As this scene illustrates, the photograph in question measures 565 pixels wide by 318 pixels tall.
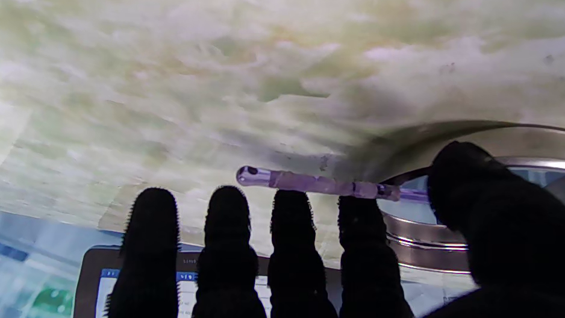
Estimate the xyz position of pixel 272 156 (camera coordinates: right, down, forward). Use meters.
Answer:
(-0.005, -0.001, 0.184)

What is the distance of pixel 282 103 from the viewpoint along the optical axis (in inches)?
5.42

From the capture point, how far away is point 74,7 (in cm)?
11.0

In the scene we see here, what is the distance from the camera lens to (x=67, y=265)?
55.0 cm

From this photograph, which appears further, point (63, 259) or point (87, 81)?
point (63, 259)

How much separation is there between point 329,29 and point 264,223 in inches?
9.38

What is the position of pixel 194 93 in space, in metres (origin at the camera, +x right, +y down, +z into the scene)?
(-0.037, -0.028, 0.142)

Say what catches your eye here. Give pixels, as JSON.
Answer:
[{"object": "clear glass rod", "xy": [329, 184]}]

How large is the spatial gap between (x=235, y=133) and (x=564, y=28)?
5.18 inches

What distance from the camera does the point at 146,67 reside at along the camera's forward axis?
0.132 m

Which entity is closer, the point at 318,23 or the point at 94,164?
the point at 318,23

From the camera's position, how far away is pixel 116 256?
55.8 cm

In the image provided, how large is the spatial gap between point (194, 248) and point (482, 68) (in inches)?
20.76

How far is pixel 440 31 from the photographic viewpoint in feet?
0.304

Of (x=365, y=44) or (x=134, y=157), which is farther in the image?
(x=134, y=157)

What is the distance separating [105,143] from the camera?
0.205 metres

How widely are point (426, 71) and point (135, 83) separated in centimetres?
11.7

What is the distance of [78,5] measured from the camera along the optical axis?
10.9cm
